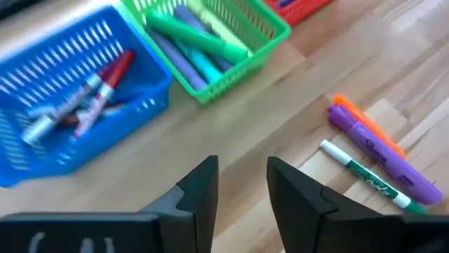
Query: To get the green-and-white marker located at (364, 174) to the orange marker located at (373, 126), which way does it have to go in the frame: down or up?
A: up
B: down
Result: A
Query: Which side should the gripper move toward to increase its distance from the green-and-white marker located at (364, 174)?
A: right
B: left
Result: B
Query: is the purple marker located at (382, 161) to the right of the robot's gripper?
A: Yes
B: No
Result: A
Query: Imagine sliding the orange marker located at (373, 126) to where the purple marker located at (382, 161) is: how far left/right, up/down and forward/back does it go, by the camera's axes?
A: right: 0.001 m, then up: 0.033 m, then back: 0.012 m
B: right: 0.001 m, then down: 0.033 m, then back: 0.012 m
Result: B
